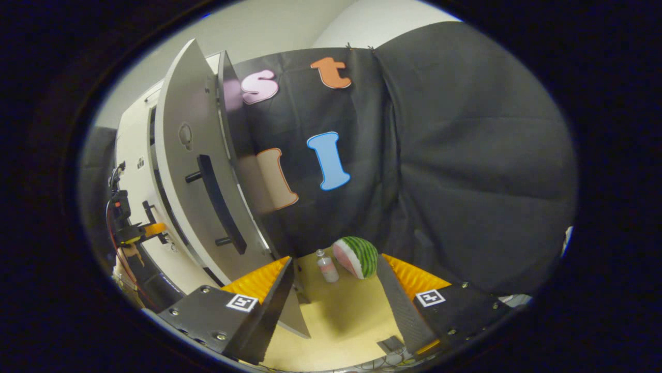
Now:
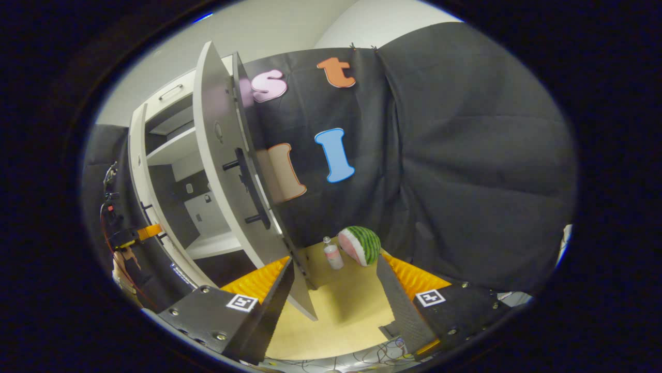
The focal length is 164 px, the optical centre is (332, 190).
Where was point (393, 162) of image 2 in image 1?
[390, 167]
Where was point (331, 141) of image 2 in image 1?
[325, 145]
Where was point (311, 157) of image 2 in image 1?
[303, 163]
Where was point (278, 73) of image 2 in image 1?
[269, 74]
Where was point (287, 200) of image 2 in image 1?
[278, 210]
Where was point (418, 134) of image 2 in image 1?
[417, 137]
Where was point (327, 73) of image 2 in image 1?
[321, 73]
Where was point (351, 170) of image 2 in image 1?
[347, 176]
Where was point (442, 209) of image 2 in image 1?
[443, 216]
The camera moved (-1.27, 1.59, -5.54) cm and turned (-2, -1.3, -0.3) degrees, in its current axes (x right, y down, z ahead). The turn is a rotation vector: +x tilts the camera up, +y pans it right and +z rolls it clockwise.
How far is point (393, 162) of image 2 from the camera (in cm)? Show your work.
In image 1: (390, 167)
Lens distortion: small
Without the rotation = (390, 167) rotated by (2, 1.3, 0.3) degrees = (395, 161)
Parallax in x = 395 - 393 = 2 px, too small to triangulate
Depth by eye ~ 89.6 cm
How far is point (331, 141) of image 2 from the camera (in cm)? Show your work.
In image 1: (325, 145)
Lens distortion: too large to triangulate
Depth by eye ~ 77.2 cm
